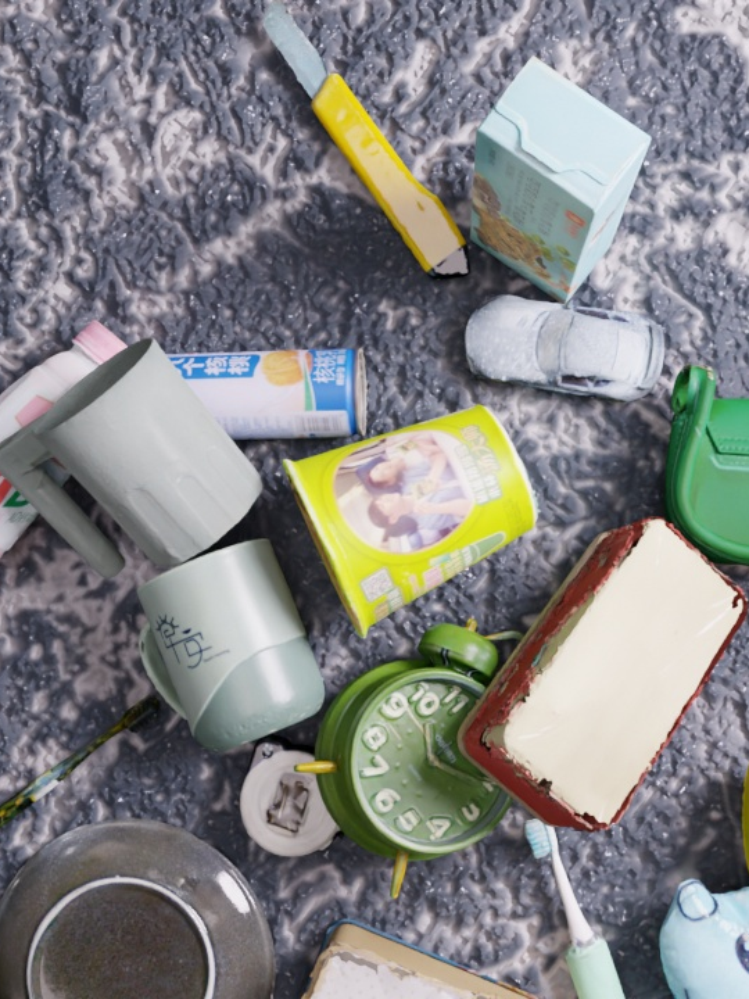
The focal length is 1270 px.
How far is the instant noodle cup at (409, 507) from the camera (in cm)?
73.9
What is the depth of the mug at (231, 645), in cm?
75.2
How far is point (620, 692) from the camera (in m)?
0.666
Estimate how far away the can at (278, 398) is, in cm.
76.9
